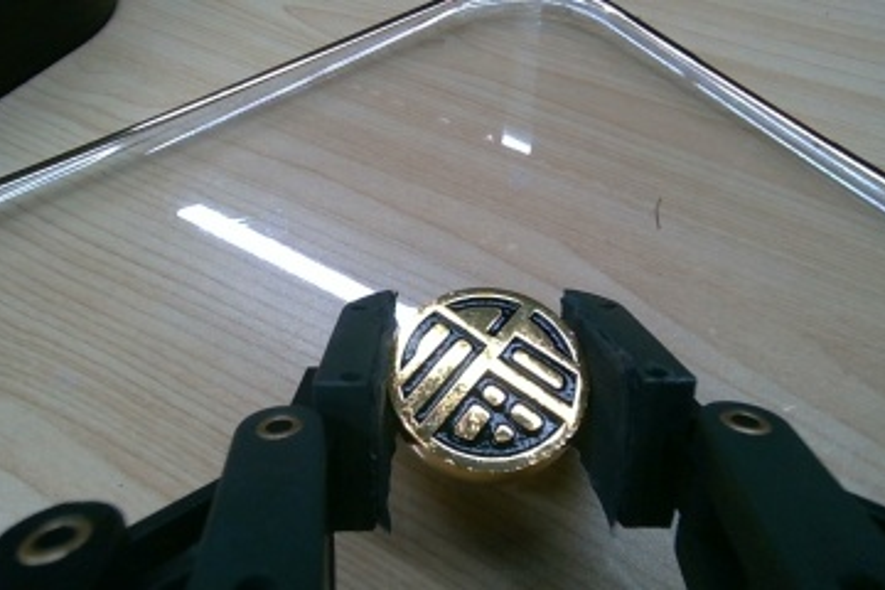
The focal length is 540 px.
From this photo, how wide is the round gold knob? That'd be about 2.7 centimetres.
